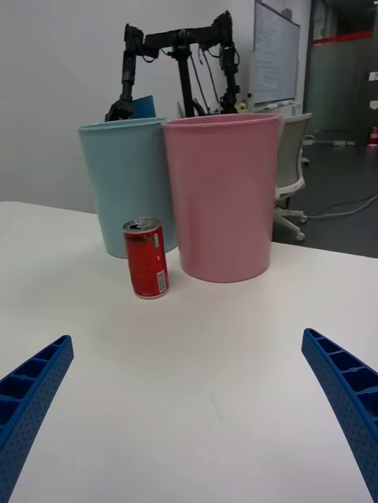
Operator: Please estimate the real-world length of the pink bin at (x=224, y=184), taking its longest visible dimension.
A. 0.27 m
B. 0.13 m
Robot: A.
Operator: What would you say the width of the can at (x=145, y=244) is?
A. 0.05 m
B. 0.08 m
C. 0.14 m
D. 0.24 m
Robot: A.
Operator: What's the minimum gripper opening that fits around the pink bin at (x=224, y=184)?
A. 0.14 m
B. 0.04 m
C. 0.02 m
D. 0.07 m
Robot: A.
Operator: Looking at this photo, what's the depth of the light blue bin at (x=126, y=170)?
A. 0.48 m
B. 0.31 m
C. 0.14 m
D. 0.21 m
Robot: A.
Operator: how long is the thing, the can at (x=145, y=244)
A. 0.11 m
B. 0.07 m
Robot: A.
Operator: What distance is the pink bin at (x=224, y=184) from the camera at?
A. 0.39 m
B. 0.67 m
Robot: A.
